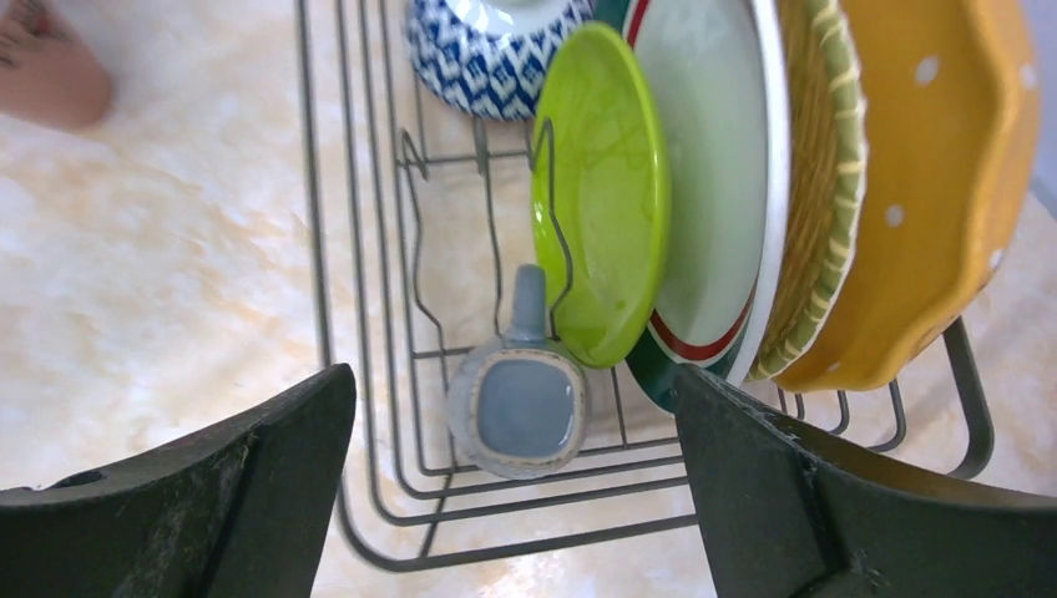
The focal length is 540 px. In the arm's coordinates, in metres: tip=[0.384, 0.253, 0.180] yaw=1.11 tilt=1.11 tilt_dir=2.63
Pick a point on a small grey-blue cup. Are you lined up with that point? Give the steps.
Small grey-blue cup: at (521, 412)
Where the gripper would land if it went straight down: (502, 390)
Gap right in the image ≈ 0.007 m
Gap up in the image ≈ -0.008 m
Image right, in the arm's axes = (cos(yaw), sin(yaw)) = (cos(1.11), sin(1.11)) = (0.445, 0.896)
Image up, in the arm's axes = (-sin(yaw), cos(yaw)) = (-0.896, 0.445)
Move = gap right × image right + gap up × image up = 0.007 × (0.445, 0.896) + (-0.008) × (-0.896, 0.445) = (0.010, 0.003) m
Goal = tip + move = (0.384, 0.253) + (0.010, 0.003) = (0.394, 0.256) m
Distance to move = √(0.010² + 0.003²) = 0.010 m
Lined up (within 0.02 m)? 0.010 < 0.02, so yes
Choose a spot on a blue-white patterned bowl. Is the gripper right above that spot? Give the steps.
Blue-white patterned bowl: at (492, 56)
Where the gripper would land if it went straight down: (502, 390)
Gap right in the image ≈ -0.004 m
Gap up in the image ≈ 0.173 m
Image right, in the arm's axes = (cos(yaw), sin(yaw)) = (cos(1.11), sin(1.11)) = (0.445, 0.896)
Image up, in the arm's axes = (-sin(yaw), cos(yaw)) = (-0.896, 0.445)
Move = gap right × image right + gap up × image up = -0.004 × (0.445, 0.896) + 0.173 × (-0.896, 0.445) = (-0.157, 0.073) m
Goal = tip + move = (0.384, 0.253) + (-0.157, 0.073) = (0.227, 0.326) m
Distance to move = √((-0.157)² + 0.073²) = 0.173 m
Lined up (within 0.02 m)? 0.173 ≥ 0.02, so no
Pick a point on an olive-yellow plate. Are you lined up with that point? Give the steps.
Olive-yellow plate: at (817, 187)
Where the gripper would land if it went straight down: (502, 390)
Gap right in the image ≈ 0.097 m
Gap up in the image ≈ 0.063 m
Image right, in the arm's axes = (cos(yaw), sin(yaw)) = (cos(1.11), sin(1.11)) = (0.445, 0.896)
Image up, in the arm's axes = (-sin(yaw), cos(yaw)) = (-0.896, 0.445)
Move = gap right × image right + gap up × image up = 0.097 × (0.445, 0.896) + 0.063 × (-0.896, 0.445) = (-0.013, 0.115) m
Goal = tip + move = (0.384, 0.253) + (-0.013, 0.115) = (0.371, 0.368) m
Distance to move = √((-0.013)² + 0.115²) = 0.116 m
Lined up (within 0.02 m)? 0.116 ≥ 0.02, so no
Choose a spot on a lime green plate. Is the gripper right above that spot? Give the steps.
Lime green plate: at (605, 201)
Where the gripper would land if it went straight down: (502, 390)
Gap right in the image ≈ 0.041 m
Gap up in the image ≈ 0.077 m
Image right, in the arm's axes = (cos(yaw), sin(yaw)) = (cos(1.11), sin(1.11)) = (0.445, 0.896)
Image up, in the arm's axes = (-sin(yaw), cos(yaw)) = (-0.896, 0.445)
Move = gap right × image right + gap up × image up = 0.041 × (0.445, 0.896) + 0.077 × (-0.896, 0.445) = (-0.051, 0.071) m
Goal = tip + move = (0.384, 0.253) + (-0.051, 0.071) = (0.333, 0.324) m
Distance to move = √((-0.051)² + 0.071²) = 0.087 m
Lined up (within 0.02 m)? 0.087 ≥ 0.02, so no
